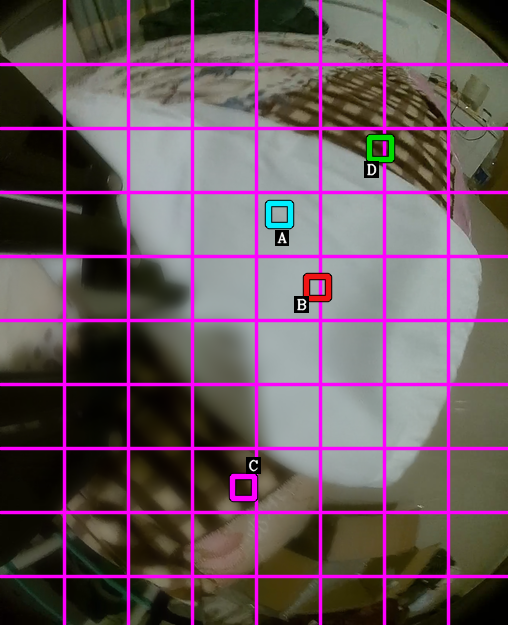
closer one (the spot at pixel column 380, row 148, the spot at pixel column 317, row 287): spot at pixel column 317, row 287
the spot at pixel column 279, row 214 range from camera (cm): 13.5
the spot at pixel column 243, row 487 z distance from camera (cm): 12.6
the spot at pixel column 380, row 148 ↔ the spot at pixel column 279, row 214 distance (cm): 15.1
